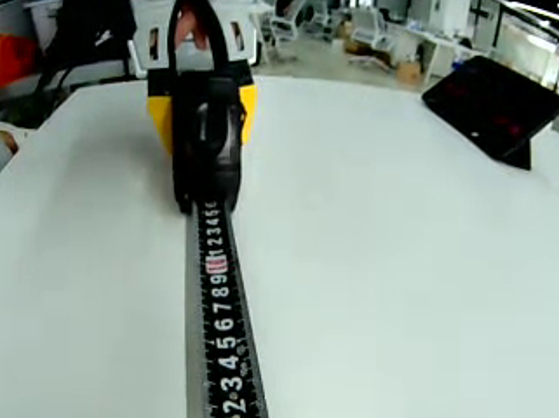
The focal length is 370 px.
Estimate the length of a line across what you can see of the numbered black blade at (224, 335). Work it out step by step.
Physical size ≈ 2.2 cm
Opposite edges: (200, 340), (251, 331)
Size in pixels = √((251 − 200)² + (340 − 331)²) = 52 px
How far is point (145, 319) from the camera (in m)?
0.18
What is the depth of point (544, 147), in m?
0.48
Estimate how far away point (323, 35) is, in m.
4.53
